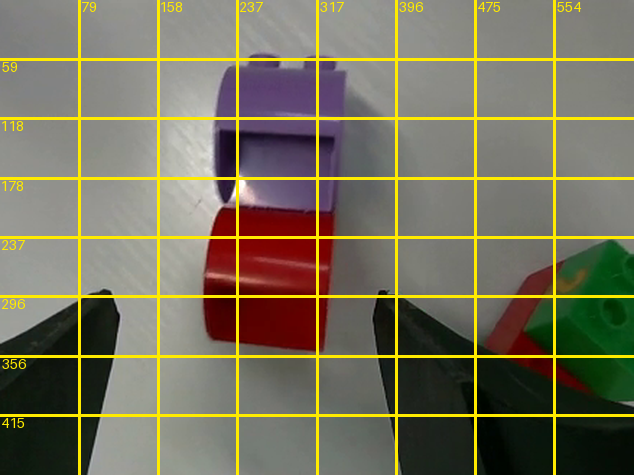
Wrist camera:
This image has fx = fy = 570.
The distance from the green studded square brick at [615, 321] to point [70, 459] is 140 mm.
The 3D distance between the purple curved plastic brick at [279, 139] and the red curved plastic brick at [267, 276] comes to 39 mm.
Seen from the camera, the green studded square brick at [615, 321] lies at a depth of 157 mm.
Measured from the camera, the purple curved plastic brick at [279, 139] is 157 mm away.
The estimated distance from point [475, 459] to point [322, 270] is 71 mm.
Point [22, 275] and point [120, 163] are 58 mm apart.
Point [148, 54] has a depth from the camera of 201 mm.
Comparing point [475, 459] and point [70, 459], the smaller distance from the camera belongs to point [475, 459].
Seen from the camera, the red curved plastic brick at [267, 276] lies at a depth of 147 mm.
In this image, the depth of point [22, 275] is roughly 208 mm.
